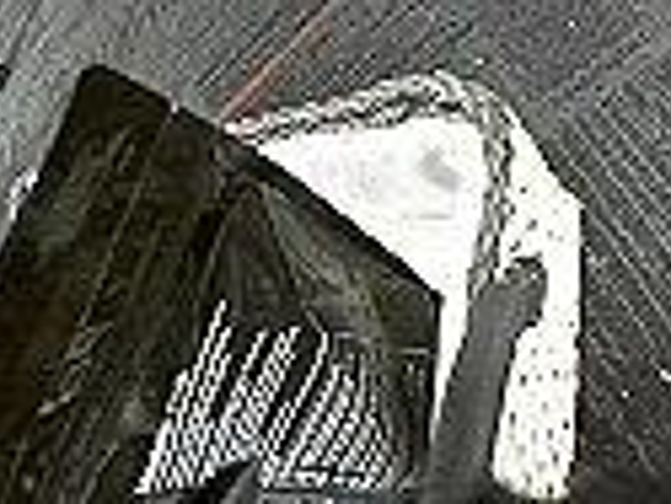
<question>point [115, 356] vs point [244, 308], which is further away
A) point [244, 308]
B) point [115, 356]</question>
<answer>A)</answer>
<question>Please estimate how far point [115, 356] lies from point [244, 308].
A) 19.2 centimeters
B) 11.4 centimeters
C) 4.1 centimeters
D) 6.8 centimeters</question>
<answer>C)</answer>
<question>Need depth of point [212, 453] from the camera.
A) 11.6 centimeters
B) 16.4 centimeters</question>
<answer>B)</answer>
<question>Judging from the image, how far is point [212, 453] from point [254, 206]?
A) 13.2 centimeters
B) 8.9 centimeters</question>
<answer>B)</answer>
